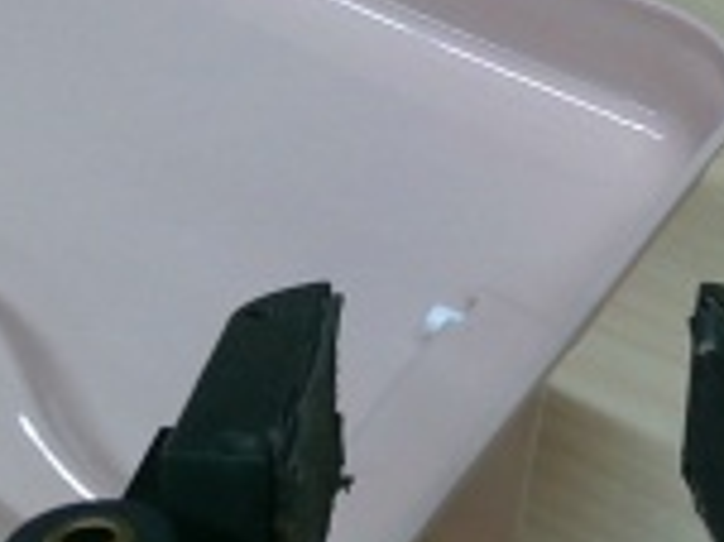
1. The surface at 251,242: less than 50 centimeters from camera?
Yes.
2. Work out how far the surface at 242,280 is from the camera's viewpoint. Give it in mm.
Approx. 189 millimeters.
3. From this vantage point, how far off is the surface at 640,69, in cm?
Approx. 20.9 centimeters.
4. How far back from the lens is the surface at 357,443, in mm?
Approx. 157 millimeters.
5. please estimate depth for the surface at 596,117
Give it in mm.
Approx. 213 millimeters.
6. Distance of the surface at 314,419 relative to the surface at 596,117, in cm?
Approx. 14.6 centimeters.
